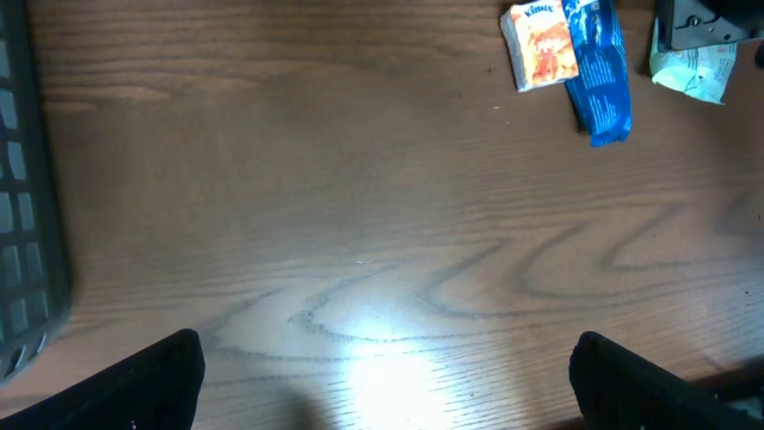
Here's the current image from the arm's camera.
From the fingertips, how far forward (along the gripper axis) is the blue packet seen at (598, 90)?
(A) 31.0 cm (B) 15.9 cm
(A) 31.0 cm
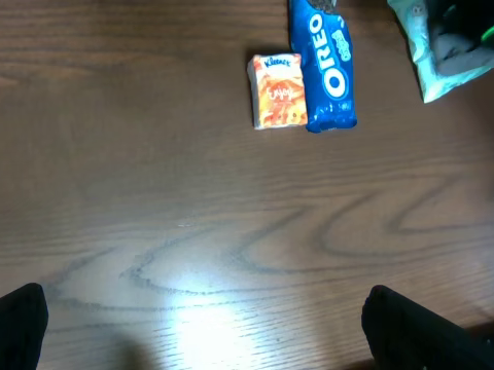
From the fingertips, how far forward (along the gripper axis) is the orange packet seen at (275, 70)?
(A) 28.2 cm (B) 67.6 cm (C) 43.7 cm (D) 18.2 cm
(A) 28.2 cm
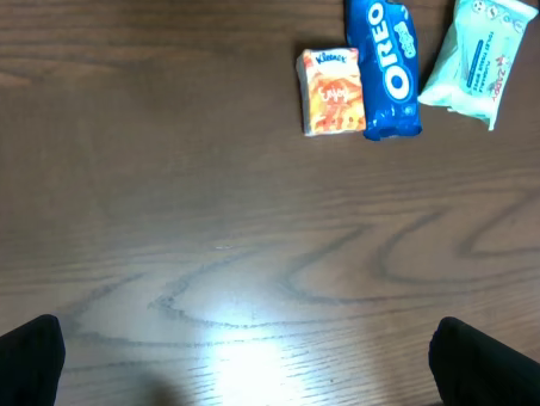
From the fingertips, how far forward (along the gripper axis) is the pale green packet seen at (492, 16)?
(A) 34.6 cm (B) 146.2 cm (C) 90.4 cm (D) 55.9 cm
(A) 34.6 cm
